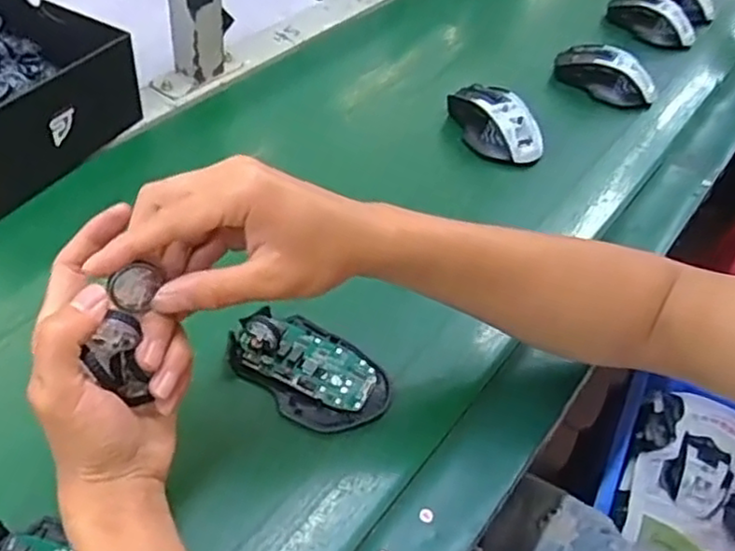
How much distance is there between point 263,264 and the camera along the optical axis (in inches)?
13.32

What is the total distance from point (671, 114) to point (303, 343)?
1.724ft

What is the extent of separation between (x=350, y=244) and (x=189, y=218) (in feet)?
0.273

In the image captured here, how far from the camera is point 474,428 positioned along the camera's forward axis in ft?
1.553

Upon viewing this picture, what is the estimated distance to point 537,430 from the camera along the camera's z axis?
1.586ft

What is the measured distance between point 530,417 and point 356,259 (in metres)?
0.211

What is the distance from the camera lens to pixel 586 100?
0.776 meters

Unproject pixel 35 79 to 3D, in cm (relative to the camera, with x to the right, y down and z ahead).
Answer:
(-31.3, -18.4, 63.9)

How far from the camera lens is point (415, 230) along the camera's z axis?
1.256ft

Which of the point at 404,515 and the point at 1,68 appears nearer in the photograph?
the point at 404,515

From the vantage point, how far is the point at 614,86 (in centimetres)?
76.3

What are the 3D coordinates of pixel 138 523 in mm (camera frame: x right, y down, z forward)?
(-109, 118, 325)

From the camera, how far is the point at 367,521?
41.3cm

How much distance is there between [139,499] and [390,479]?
16.4 cm

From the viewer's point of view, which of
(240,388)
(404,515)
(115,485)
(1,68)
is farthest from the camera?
(1,68)

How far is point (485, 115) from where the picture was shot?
0.678 meters

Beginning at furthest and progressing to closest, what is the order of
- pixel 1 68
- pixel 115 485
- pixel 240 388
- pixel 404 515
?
pixel 1 68
pixel 240 388
pixel 404 515
pixel 115 485

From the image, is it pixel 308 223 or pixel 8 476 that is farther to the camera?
pixel 8 476

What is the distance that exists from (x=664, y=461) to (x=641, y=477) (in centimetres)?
3.6

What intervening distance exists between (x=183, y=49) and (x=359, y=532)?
508mm

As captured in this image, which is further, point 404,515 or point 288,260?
point 404,515

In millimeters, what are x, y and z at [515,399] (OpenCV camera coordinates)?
(108, 91, 511)

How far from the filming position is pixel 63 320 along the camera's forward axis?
11.99 inches
